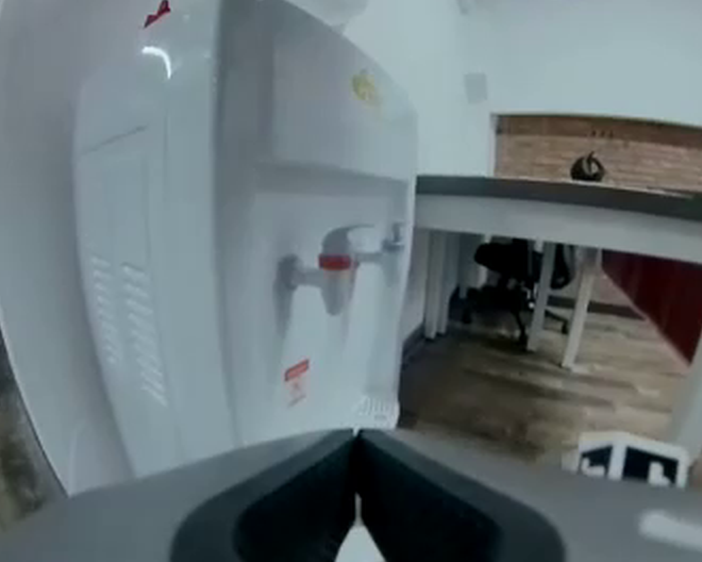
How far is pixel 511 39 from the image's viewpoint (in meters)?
1.758

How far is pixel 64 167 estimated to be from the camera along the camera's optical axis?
26.7 centimetres

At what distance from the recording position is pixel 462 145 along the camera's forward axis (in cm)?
188.3

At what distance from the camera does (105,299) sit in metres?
0.255

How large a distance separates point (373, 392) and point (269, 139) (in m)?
0.360

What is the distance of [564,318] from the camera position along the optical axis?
182.4 centimetres

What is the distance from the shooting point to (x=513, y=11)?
1.681 meters

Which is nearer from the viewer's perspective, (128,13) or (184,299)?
(184,299)

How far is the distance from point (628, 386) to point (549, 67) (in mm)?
2008

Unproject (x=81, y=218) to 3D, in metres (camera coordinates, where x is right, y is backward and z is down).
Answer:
(-0.266, -0.258, -0.060)

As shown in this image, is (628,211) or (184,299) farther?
(628,211)

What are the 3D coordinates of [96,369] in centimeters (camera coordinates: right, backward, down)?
(-31.7, -33.3, 11.4)

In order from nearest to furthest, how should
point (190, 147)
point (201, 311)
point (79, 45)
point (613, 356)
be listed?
1. point (190, 147)
2. point (201, 311)
3. point (79, 45)
4. point (613, 356)

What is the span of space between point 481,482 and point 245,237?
15.7 centimetres

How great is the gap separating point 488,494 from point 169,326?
0.672ft

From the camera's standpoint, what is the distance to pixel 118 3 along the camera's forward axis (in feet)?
0.870

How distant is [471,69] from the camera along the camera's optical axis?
1.936 meters

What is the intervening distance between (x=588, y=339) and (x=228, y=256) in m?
2.120

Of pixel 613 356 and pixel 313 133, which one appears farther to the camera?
pixel 613 356

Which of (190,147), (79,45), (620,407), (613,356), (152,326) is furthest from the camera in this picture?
(613,356)

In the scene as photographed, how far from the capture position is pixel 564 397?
114.0 cm

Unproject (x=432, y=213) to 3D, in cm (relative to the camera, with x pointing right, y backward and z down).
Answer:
(11.2, -42.5, -9.1)

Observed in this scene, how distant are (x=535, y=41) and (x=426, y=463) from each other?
8.664 feet
